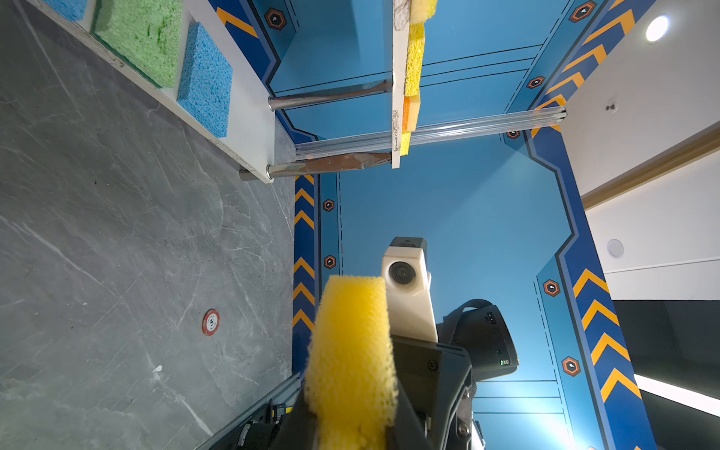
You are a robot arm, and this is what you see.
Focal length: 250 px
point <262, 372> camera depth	23.0 in.
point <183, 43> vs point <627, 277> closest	Point <183, 43>.
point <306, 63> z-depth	25.8 in.
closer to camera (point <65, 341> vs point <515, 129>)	Point <65, 341>.
